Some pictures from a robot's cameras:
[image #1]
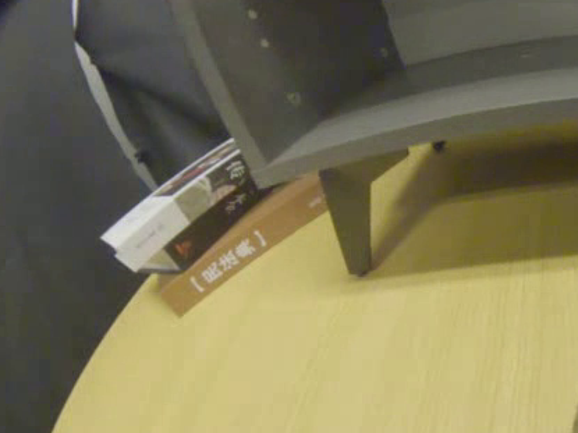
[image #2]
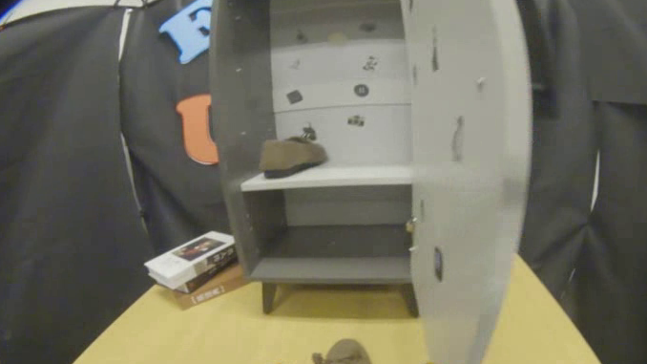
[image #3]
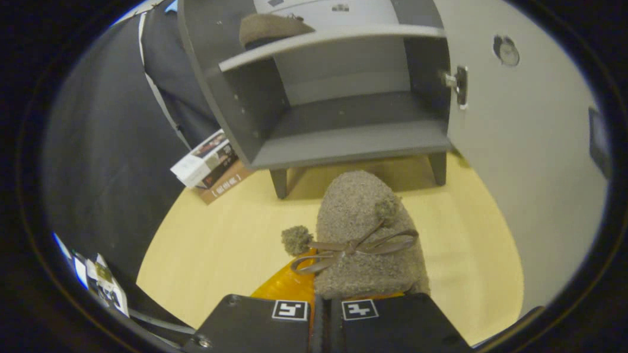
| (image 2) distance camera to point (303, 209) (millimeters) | 364 |
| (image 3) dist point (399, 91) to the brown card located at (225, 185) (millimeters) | 272 |
